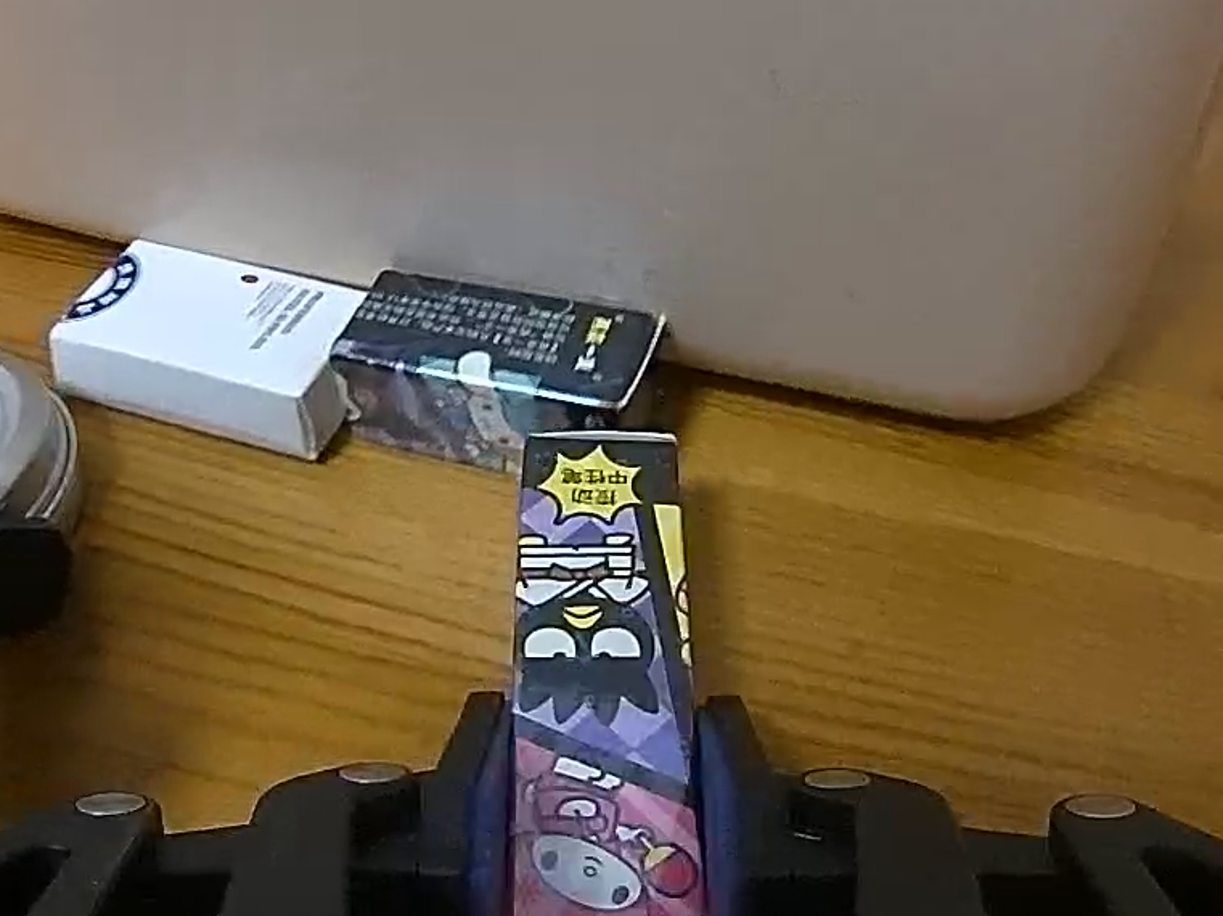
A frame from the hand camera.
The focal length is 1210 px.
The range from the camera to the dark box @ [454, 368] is 19.4 centimeters.
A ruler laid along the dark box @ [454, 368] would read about 5.3 centimeters.
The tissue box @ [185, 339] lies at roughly 21.0 centimeters from the camera.
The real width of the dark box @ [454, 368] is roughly 3.0 centimeters.
